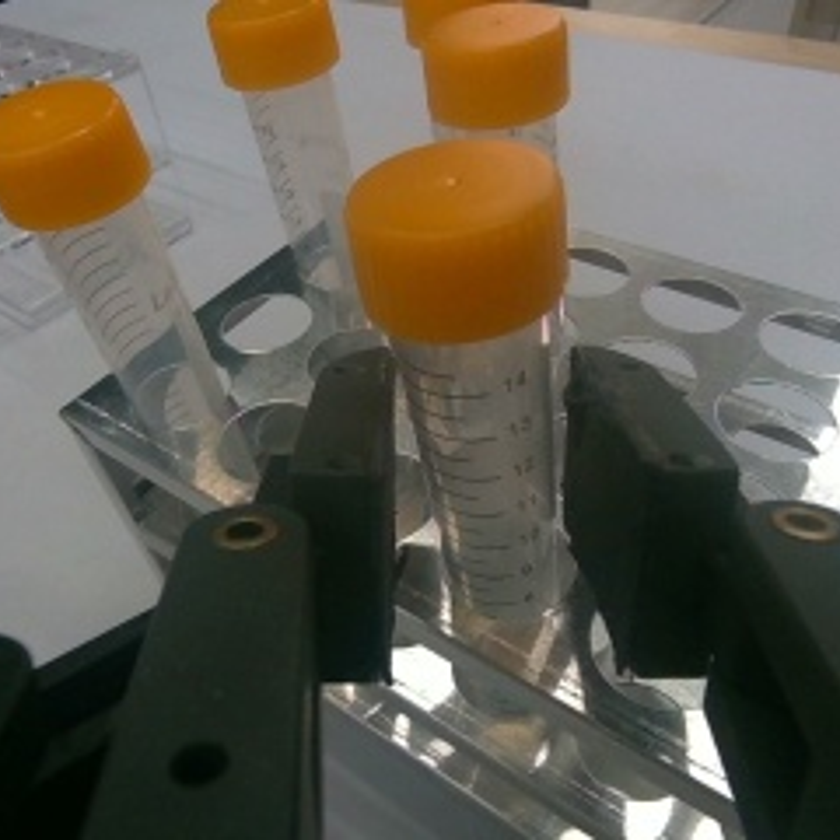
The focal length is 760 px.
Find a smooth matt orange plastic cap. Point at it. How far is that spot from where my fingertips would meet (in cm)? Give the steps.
Where the fingertips would meet: pixel (486, 464), depth ≈ 11.2 cm
Smooth matt orange plastic cap: pixel (456, 211), depth ≈ 6.7 cm
Ahead = object depth - fingertip depth = 6.7 - 11.2 = -4.5 cm
Right of the fingertips ≈ -0.6 cm
Down from the fingertips ≈ -2.5 cm
Distance = √(ahead² + right² + down²) = √((-4.5)² + (-0.6)² + (-2.5)²) = 5.2 cm
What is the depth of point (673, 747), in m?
0.083
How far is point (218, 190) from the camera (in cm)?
34.8
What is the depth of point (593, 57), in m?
0.430
